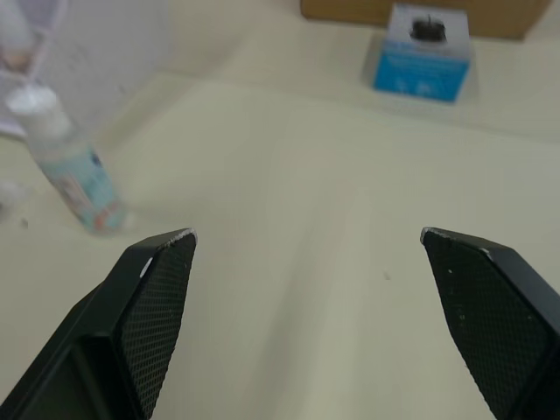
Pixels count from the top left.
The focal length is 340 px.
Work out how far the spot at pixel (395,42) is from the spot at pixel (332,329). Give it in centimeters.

roughly 27.6 cm

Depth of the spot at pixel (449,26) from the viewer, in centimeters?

roughly 34.9 cm

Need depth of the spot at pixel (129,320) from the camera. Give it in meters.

roughly 0.060 m

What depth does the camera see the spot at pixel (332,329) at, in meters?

roughly 0.201 m

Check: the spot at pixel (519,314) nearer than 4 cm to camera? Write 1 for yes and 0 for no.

0

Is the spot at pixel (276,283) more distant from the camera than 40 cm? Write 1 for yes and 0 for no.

0

